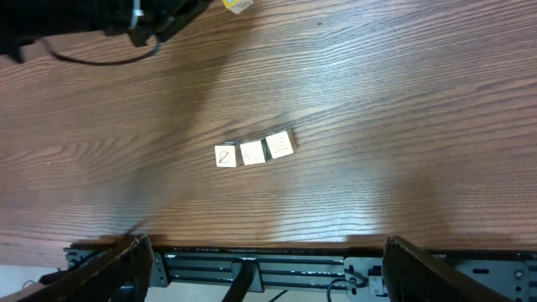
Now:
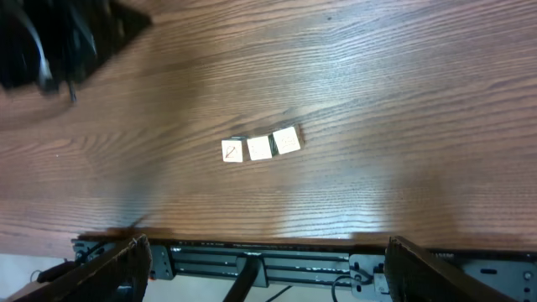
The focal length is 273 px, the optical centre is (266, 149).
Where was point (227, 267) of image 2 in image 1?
[223, 272]
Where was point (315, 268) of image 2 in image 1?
[310, 272]
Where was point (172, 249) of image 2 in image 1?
[166, 256]
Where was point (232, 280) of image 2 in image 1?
[228, 286]
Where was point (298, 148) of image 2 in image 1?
[291, 152]
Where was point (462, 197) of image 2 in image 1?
[454, 198]
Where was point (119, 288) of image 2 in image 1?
on the gripper
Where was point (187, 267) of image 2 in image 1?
[182, 273]
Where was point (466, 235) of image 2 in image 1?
[459, 235]
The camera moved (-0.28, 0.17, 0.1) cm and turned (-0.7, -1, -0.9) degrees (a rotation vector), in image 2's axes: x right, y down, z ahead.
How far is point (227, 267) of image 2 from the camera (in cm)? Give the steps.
Same point in image 1: (223, 272)
Lens distortion: small
Corrected for the turn = (223, 272) rotated by (0.7, 1, 0.9) degrees = (226, 267)
Parallax in x = 226 - 227 = -1 px, too small to triangulate
Estimated depth ~ 44.4 cm
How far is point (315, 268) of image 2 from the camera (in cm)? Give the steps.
Same point in image 1: (310, 272)
Lens distortion: small
Corrected for the turn = (310, 272) rotated by (0.7, 1, 0.9) degrees = (313, 269)
Parallax in x = 313 - 315 = -2 px, too small to triangulate
Estimated depth ~ 39.6 cm
